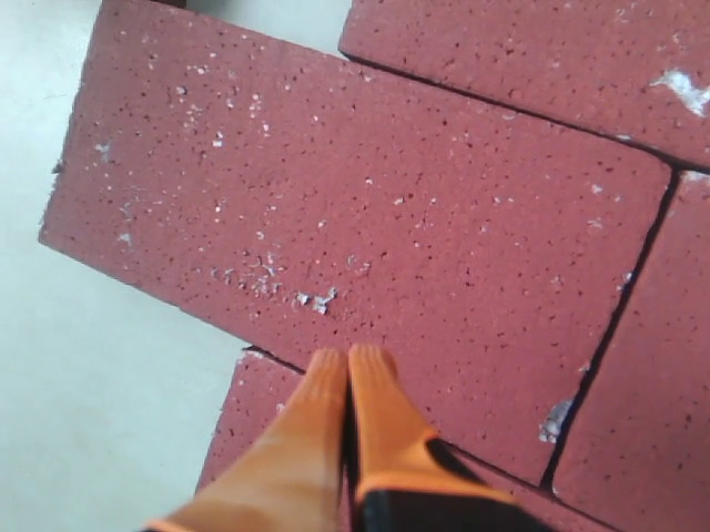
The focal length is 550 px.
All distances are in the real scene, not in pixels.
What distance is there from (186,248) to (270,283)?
0.041 m

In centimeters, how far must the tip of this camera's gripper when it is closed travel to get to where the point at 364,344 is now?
8.9

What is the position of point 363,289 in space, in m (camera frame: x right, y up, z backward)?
(0.004, -0.018, -0.209)

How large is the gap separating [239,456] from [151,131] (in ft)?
0.465

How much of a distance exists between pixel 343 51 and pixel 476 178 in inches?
2.77

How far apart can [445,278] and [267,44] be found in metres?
0.115

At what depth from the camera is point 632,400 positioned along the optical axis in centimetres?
18.0

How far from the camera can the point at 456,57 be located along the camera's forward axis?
19.4 cm

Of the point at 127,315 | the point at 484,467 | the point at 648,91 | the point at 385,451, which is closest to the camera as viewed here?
the point at 385,451

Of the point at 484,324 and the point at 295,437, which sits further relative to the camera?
the point at 484,324

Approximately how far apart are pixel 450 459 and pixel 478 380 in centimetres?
12.6

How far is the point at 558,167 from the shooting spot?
0.185 meters

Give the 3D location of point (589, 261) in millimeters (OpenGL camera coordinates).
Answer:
(78, -6, -183)

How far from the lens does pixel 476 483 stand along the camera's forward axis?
2.75 inches

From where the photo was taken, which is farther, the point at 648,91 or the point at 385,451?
the point at 648,91

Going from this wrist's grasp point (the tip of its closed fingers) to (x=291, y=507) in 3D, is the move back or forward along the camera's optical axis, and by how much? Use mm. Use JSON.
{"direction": "back", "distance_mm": 58}

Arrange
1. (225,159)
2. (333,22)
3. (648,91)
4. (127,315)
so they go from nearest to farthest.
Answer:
(648,91), (225,159), (333,22), (127,315)

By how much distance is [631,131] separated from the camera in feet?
0.584

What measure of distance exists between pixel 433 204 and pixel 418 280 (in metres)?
0.029

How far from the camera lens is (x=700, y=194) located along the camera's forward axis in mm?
172

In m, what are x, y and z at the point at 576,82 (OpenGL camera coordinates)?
(0.074, 0.053, -0.183)

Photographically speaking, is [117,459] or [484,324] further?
[117,459]

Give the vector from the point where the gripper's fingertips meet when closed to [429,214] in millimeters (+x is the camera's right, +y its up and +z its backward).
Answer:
(28, 42, -79)

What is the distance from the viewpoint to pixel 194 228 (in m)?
0.231

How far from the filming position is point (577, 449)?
186 mm

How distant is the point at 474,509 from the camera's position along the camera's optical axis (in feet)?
0.208

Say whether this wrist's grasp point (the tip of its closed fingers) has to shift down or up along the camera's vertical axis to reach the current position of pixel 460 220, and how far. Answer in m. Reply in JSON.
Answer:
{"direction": "up", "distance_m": 0.040}
